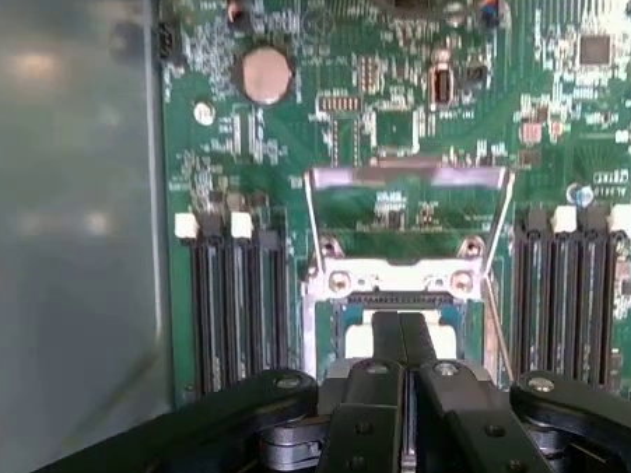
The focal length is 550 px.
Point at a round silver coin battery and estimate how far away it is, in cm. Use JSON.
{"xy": [266, 73], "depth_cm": 20.2}
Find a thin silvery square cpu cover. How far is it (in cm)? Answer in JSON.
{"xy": [409, 172], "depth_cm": 20.8}
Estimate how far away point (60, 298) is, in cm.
14.5
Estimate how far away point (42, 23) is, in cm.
13.6
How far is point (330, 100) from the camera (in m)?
0.207
